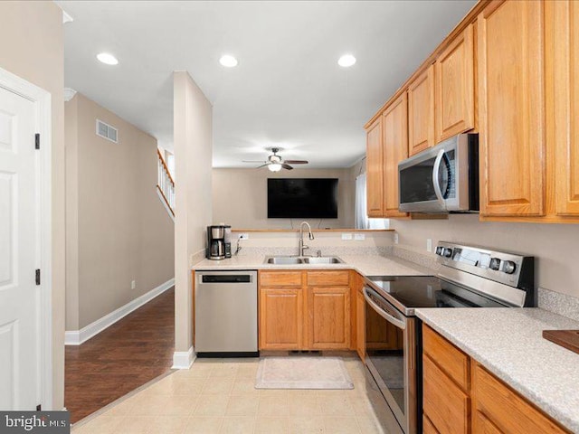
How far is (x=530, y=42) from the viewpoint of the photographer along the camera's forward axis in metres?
1.14

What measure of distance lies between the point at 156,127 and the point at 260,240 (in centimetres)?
250

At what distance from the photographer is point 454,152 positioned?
154cm

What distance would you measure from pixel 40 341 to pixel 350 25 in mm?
2862

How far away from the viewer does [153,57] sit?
2498 millimetres

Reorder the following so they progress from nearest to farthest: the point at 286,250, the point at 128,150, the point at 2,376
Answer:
the point at 2,376 → the point at 286,250 → the point at 128,150

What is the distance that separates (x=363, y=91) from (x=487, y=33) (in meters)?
1.94

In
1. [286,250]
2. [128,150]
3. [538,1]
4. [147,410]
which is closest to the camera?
[538,1]

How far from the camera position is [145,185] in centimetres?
471

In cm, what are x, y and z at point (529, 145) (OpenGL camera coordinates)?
(92, 28, -115)

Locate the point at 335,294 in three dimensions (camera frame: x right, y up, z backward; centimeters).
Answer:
(43, -73, -282)

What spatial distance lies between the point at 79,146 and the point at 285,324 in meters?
2.91

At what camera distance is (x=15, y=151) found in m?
1.66

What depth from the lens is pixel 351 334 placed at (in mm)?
2787

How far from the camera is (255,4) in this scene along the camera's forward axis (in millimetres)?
1887

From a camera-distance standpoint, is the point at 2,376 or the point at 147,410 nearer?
the point at 2,376

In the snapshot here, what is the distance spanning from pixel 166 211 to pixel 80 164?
230 centimetres

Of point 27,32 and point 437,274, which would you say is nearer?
point 27,32

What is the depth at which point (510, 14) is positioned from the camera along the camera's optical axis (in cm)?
124

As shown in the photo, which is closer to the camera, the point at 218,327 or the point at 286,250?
the point at 218,327

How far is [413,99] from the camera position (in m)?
2.16

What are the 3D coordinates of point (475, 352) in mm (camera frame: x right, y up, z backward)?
(633, -461, -1017)

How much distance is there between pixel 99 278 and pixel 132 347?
100cm
